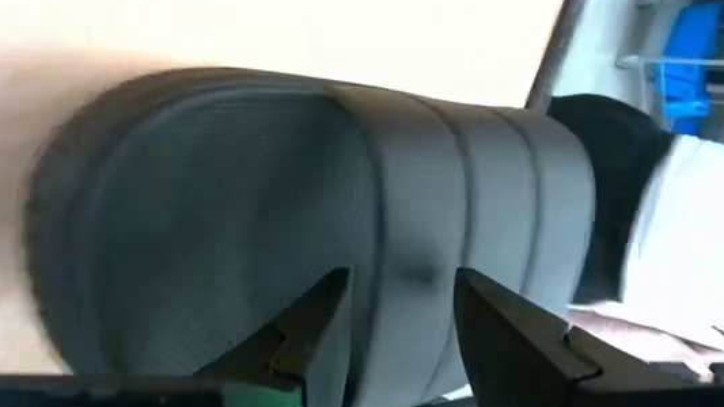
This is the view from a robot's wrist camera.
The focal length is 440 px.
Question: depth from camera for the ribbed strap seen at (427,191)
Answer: roughly 11.5 centimeters

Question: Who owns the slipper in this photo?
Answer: The photo can't tell me who owns it.

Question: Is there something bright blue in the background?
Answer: Yes, at the top right.

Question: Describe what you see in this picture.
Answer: A dark grey slide-style slipper with a wide, grooved strap lies on a pale surface, with two black gripper fingers reaching in from the bottom edge. At the right, the blurry background shows a rounded black shape, something white, and a blue item near the top corner.

